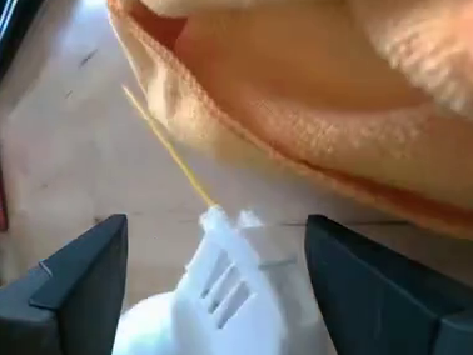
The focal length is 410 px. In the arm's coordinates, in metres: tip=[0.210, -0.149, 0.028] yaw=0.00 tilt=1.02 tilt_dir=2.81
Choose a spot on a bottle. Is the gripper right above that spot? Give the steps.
Bottle: at (218, 313)
Where the gripper would land: (327, 217)
Gap right in the picture ≈ -0.014 m
Gap up in the picture ≈ -0.029 m
Picture right, in the arm's axes = (cos(yaw), sin(yaw)) = (cos(0.00), sin(0.00)) = (1.000, 0.000)
Picture up, in the arm's axes = (-sin(yaw), cos(yaw)) = (0.000, 1.000)
Move = gap right × picture right + gap up × picture up = -0.014 × (1.000, 0.000) + (-0.029) × (0.000, 1.000) = (-0.014, -0.029) m
Goal = tip + move = (0.210, -0.149) + (-0.014, -0.029) = (0.196, -0.178) m
Length of the move = √((-0.014)² + (-0.029)²) = 0.032 m
Lined up (within 0.02 m)? 0.032 ≥ 0.02, so no
